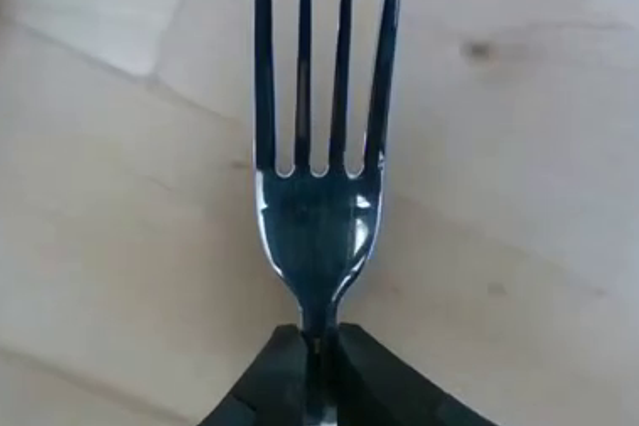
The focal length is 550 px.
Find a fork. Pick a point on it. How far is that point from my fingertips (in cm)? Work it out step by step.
Where the fingertips would meet: at (311, 352), depth: about 11.0 cm
Fork: at (317, 209), depth: about 10.3 cm
Ahead = object depth - fingertip depth = 10.3 - 11.0 = -0.7 cm
Right of the fingertips: about 0.1 cm
Down from the fingertips: about -2.8 cm
Straight-line distance = sqrt(ahead^2 + right^2 + down^2) = sqrt((-0.7)^2 + 0.1^2 + (-2.8)^2) = 2.9 cm
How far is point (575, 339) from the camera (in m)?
0.116
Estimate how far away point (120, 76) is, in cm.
10.7
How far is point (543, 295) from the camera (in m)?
0.114
